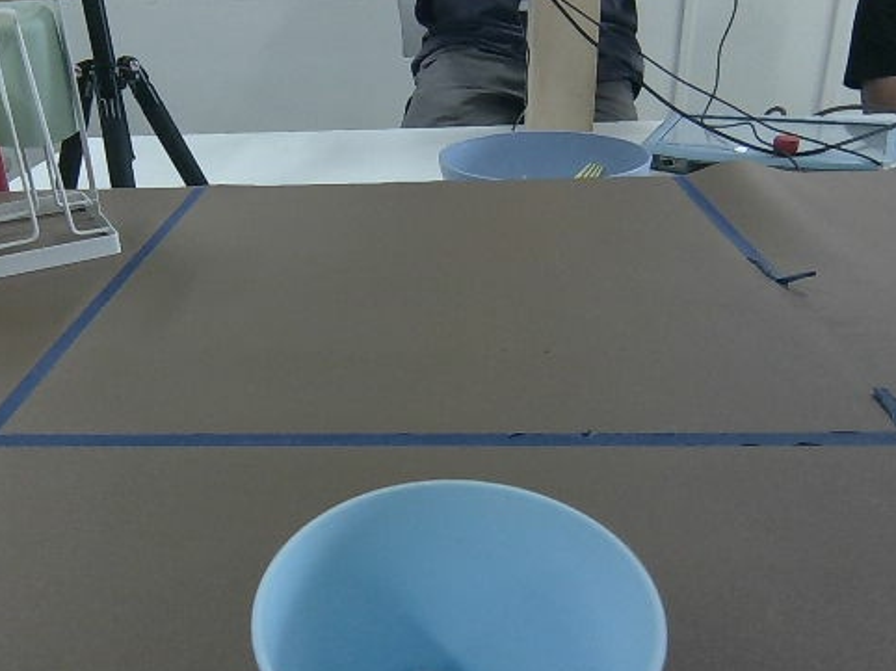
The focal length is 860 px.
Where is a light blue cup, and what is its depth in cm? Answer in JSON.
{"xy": [478, 582], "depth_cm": 19.9}
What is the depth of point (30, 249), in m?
0.585
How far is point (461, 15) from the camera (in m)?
1.542
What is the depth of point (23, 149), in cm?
60.8
